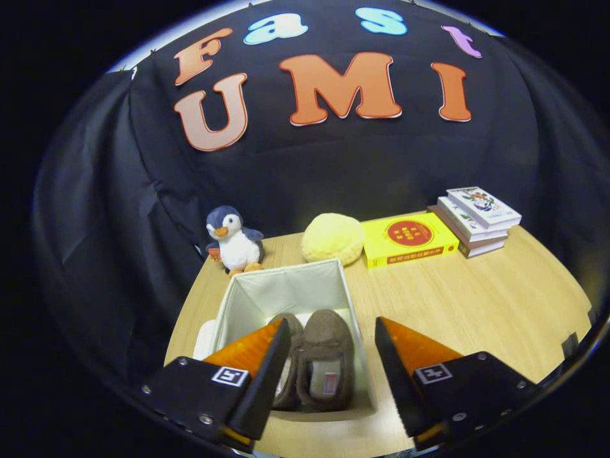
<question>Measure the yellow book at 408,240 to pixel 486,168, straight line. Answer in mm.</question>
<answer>560 mm.</answer>
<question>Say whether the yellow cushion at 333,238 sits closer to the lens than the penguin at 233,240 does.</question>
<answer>Yes.</answer>
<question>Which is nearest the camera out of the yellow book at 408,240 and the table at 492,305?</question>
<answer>The table.</answer>
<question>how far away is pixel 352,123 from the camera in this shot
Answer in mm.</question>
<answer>556 mm.</answer>
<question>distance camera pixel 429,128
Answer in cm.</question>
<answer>52.8 cm.</answer>
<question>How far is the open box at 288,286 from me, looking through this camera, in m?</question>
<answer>0.353 m.</answer>
